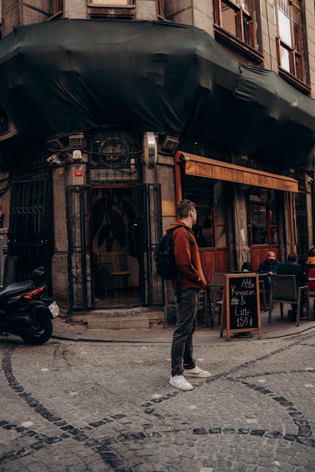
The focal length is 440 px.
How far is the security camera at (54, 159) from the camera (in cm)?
908.6
